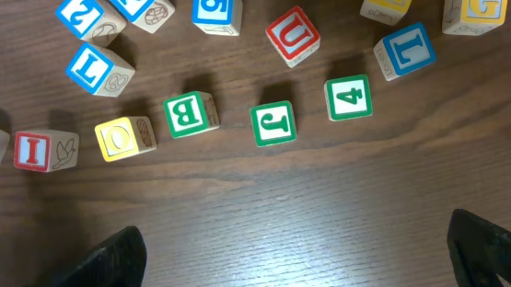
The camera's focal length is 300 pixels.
Prompt: If the wooden cube @ (47, 147) were slid sideways to the farther side edge of the photo, which edge would it reach, right or left?
1) left 2) right
Response: 2) right

Prompt: Sweeping the block @ (293, 33) away from the wooden cube @ (47, 147) means moving it which way in the image, right or left?
1) left 2) right
Response: 2) right

Prompt: Using top-left origin pixel coordinates, which of the wooden cube @ (47, 147) or the block @ (293, 33) has the minimum vertical coordinate?
1) the block 2) the wooden cube
Response: 1) the block

Prompt: If you cropped rows off the top of the photo one at a time, which of the block @ (293, 33) or the wooden cube @ (47, 147) would disappear first?
1) the block 2) the wooden cube
Response: 1) the block

